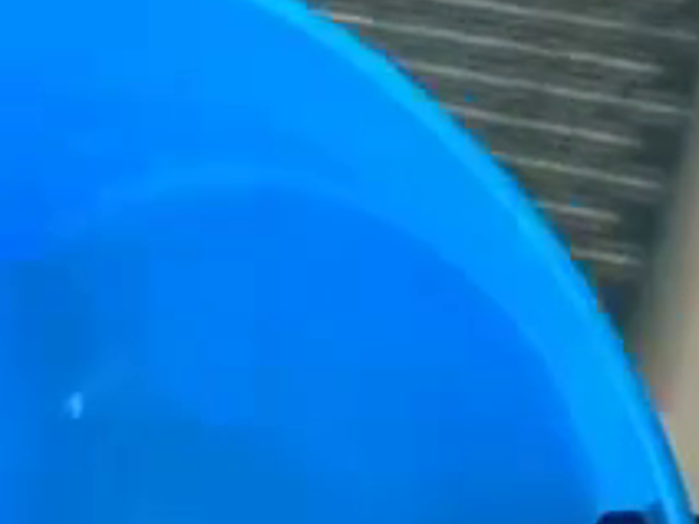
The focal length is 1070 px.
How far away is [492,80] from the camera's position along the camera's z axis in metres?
0.37

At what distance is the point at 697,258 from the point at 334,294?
22.0 centimetres

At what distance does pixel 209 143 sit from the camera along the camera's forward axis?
13.2cm

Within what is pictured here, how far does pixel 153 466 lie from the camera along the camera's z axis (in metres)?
0.15

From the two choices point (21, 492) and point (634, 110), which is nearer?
point (21, 492)

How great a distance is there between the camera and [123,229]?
0.15 m

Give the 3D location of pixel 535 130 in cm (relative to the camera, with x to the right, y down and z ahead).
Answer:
(6.3, -4.4, 36.1)

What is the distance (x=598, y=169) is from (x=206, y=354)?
0.23 meters

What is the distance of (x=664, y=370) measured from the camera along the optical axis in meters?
0.32

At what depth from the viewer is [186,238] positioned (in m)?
0.14

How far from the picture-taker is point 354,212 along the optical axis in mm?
133

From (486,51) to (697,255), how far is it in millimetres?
105

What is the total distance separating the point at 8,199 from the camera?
0.15 m

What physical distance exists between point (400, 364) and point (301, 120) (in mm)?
33

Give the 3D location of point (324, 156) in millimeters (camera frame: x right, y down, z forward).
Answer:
(-2, -12, 126)

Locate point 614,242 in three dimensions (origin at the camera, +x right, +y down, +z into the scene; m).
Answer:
(0.086, -0.007, 0.340)

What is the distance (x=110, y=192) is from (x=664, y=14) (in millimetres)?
261

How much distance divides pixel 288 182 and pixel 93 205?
0.088 ft

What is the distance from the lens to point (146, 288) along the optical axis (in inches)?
5.83

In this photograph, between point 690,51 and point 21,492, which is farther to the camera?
point 690,51
